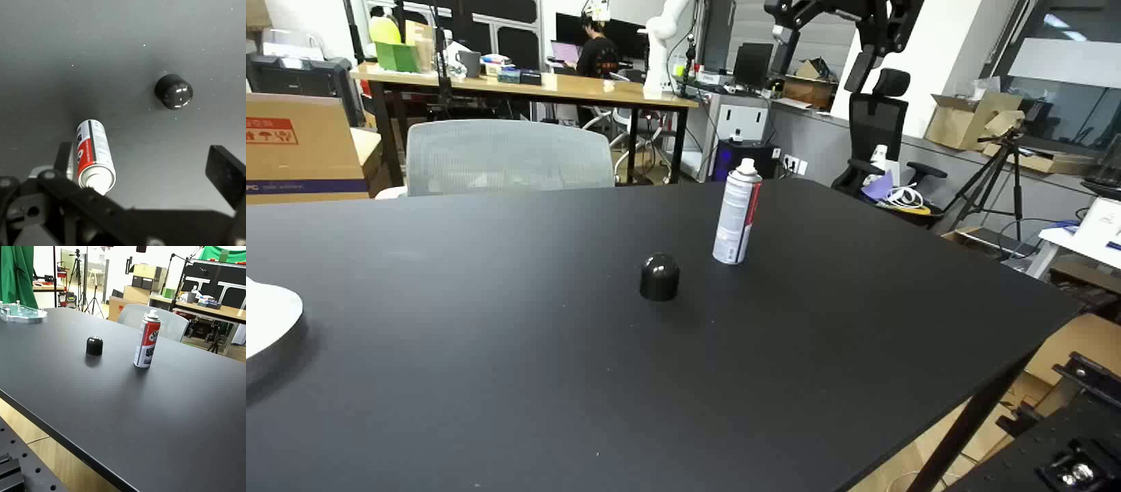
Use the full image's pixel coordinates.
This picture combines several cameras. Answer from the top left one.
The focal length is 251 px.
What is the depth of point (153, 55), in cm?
41.9
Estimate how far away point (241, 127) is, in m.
0.497
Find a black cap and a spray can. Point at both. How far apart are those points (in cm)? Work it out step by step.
Black cap: pixel (175, 92), depth ≈ 40.1 cm
Spray can: pixel (96, 147), depth ≈ 37.2 cm
Difference across the image ≈ 15.2 cm
Depth difference = 40.1 - 37.2 = 2.9 cm
Distance = √(difference across the image² + depth difference²) = √(15.2² + 2.9²) = 15.5 cm
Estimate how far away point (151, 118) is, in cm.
47.1
